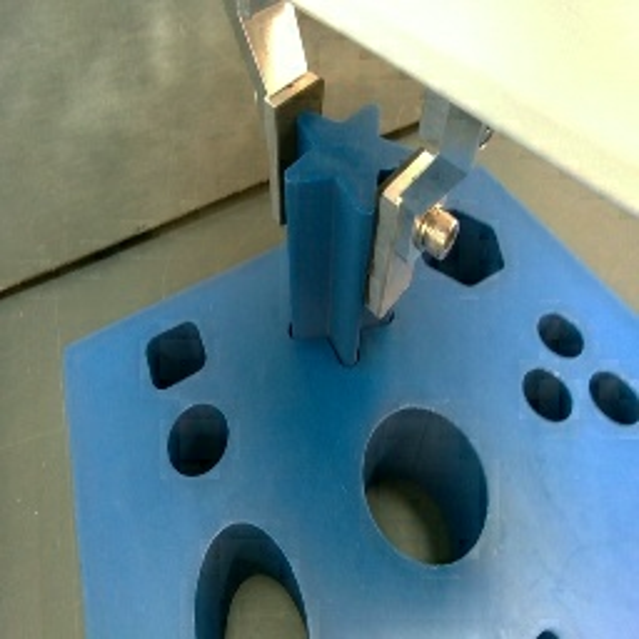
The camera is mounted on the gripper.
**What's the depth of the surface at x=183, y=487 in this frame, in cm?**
13.6 centimetres, roughly.

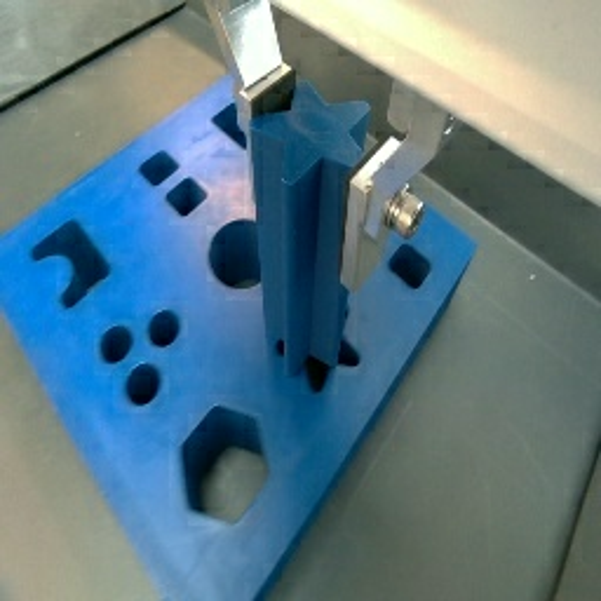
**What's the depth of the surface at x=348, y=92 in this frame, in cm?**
35.2 centimetres, roughly.

